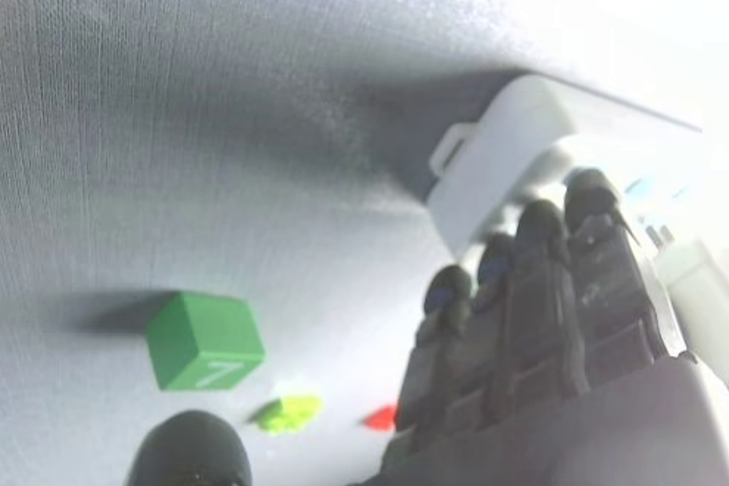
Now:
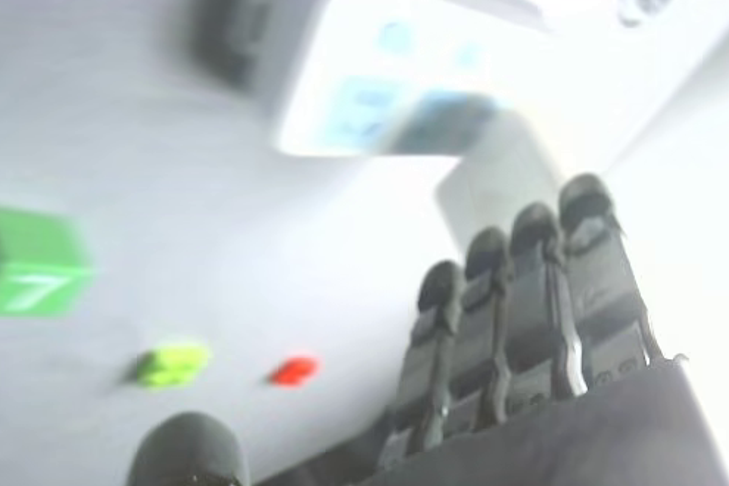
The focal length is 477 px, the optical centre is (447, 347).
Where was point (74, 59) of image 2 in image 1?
[293, 182]
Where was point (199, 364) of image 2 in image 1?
[312, 411]
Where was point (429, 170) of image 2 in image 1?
hidden
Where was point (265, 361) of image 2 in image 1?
[362, 407]
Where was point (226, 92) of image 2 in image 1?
[409, 203]
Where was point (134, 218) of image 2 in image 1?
[300, 301]
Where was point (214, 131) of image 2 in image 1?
[388, 234]
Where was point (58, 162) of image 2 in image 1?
[253, 260]
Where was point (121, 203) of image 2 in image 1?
[293, 290]
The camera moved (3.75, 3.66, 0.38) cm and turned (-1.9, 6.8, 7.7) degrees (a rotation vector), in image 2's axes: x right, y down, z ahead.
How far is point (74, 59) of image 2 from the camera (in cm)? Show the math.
Same point in image 1: (293, 182)
Lens distortion: too large to triangulate
Depth by eye ≈ 13.9 cm
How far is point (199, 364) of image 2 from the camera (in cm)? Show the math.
Same point in image 1: (312, 411)
Lens distortion: small
Corrected for the turn = (312, 411) rotated by (1.9, -6.8, -7.7) degrees = (259, 419)
Shift in x = 259 - 199 = 60 px
Pixels from centre = 259 - 447 = -188 px
Depth = (focal length · move right - pixels from centre · move ahead) / shift = (477 · 3.75 - (-188) · 0.38) / 60 = (1788.75 - (-71.44)) / 60 = 1860.19 / 60 = 31.0 cm
